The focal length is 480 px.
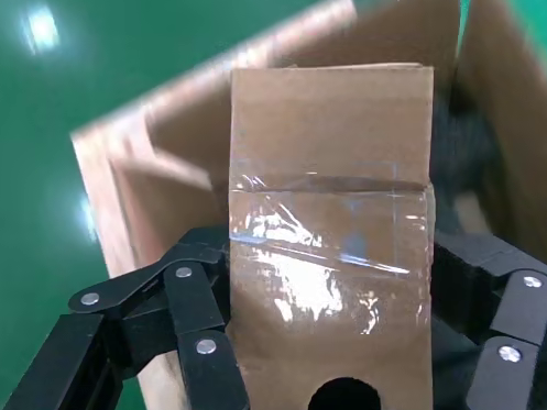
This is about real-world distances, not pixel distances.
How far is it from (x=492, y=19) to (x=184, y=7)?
369 millimetres

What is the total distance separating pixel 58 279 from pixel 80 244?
0.173 feet

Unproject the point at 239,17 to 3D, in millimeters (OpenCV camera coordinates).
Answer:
(-39, -214, 542)

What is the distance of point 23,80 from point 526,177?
0.590 meters

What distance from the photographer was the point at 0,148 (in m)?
0.622

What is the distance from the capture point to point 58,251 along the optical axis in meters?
0.594

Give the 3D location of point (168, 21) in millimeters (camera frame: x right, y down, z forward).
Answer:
(-123, -217, 565)

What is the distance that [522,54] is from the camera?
0.297m

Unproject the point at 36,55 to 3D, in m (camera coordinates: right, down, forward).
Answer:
(-0.300, -0.190, 0.612)

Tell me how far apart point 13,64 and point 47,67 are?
0.173 feet

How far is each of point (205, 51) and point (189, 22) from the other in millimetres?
41

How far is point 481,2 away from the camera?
31.8 cm

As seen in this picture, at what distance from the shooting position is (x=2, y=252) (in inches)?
24.20

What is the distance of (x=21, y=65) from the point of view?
618 mm

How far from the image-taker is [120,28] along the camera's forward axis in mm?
582

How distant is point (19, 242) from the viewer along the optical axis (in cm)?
60.9

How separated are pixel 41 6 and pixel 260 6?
293 millimetres

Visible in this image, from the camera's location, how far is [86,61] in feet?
1.945
